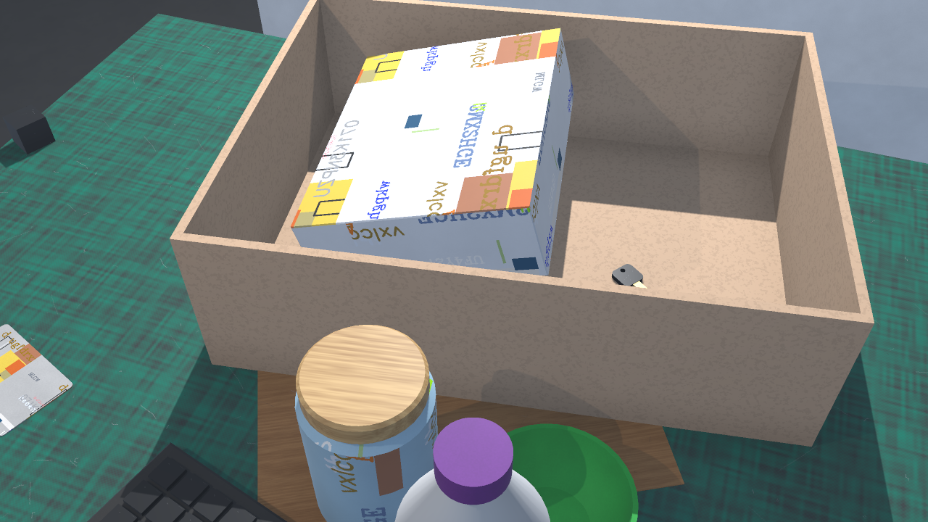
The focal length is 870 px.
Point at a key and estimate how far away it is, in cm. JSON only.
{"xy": [628, 276], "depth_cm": 64.8}
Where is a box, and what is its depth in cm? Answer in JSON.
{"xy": [448, 156], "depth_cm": 58.9}
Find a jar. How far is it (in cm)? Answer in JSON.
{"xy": [365, 420], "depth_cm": 42.8}
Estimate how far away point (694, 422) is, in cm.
55.5
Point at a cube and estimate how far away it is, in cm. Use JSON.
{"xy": [29, 129], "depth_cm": 75.3}
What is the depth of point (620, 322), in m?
0.500
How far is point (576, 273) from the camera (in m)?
0.656
